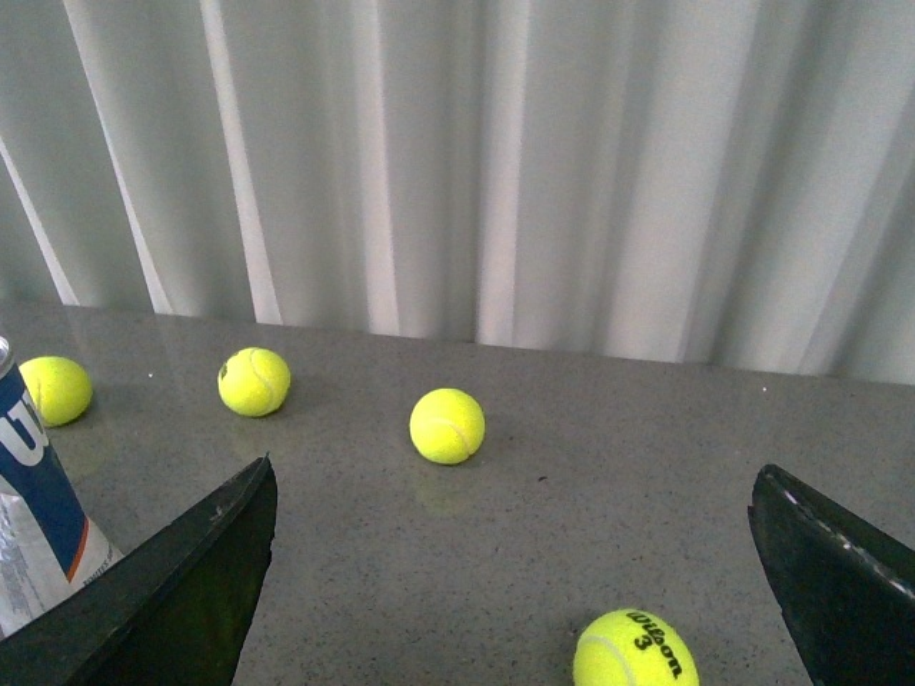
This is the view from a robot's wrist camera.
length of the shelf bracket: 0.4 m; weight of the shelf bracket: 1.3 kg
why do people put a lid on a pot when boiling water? it keeps the heat in so the water boils faster.
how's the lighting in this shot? it's fairly soft and even, with no harsh shadows.
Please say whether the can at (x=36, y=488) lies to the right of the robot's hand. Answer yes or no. no
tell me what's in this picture a few yellow-green tennis balls and a blue and white can sit on a dark grey surface in front of a pale curtain, with two dark gripper fingers reaching in from the bottom corners.
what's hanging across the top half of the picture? a pale grey curtain
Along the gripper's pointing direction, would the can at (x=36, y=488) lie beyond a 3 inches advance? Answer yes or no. yes
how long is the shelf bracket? the shelf bracket is 0.4 m long.
